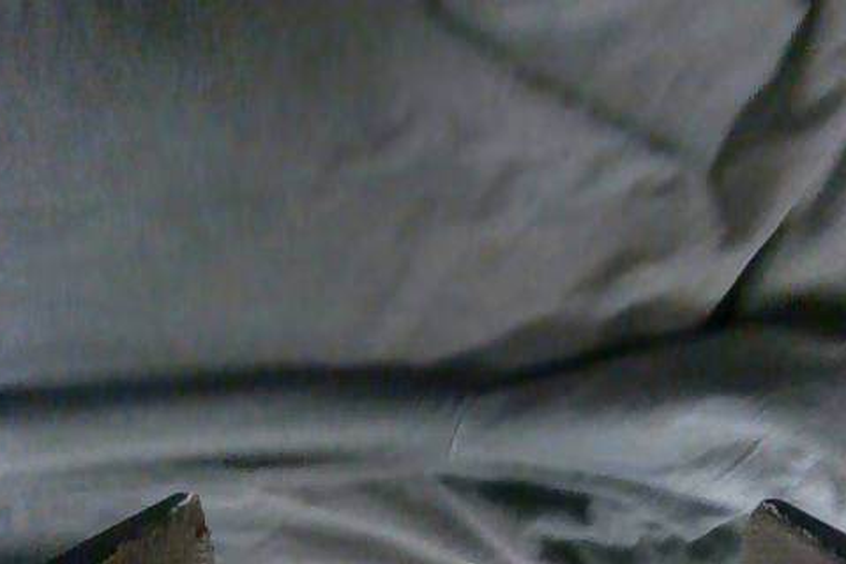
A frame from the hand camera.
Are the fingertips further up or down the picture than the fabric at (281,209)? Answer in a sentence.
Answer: The fingertips are further down in the picture.
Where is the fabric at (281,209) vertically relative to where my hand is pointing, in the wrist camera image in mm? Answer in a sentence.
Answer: The gripper-frame vertical offset from the gripper line to the fabric at (281,209) comes out to 11 millimetres up.
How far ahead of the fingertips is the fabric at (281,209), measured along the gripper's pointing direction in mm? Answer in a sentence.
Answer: The approach depth from the fingertips to the fabric at (281,209) is about 171 millimetres.
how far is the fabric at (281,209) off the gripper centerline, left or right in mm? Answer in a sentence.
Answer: The left-right offset of the fabric at (281,209) with respect to the end effector is 85 millimetres to the left.
